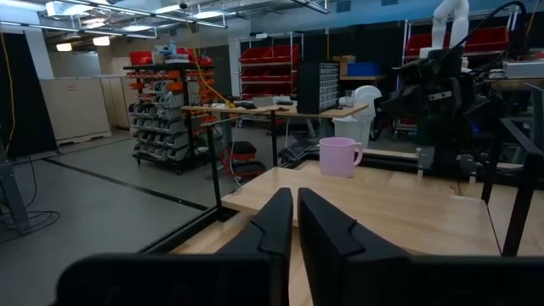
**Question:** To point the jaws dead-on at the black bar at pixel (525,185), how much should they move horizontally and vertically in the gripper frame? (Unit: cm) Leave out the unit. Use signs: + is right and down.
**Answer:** 23.6, 6.3

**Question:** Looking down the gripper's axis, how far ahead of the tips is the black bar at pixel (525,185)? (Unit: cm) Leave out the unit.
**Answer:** 14.5

